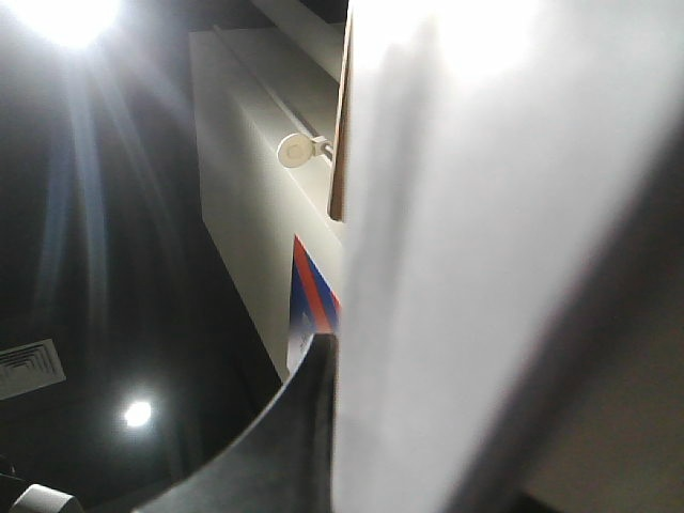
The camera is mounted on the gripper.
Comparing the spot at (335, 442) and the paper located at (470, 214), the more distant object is the spot at (335, 442).
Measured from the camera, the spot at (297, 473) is 2.7 inches away.
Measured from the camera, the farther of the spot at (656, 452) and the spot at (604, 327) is the spot at (656, 452).
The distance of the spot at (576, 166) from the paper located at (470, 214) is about 0.4 inches.
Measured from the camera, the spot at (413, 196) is 2.1 inches away.
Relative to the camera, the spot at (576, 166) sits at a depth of 1.4 inches.
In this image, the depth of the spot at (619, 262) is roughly 1.5 inches.
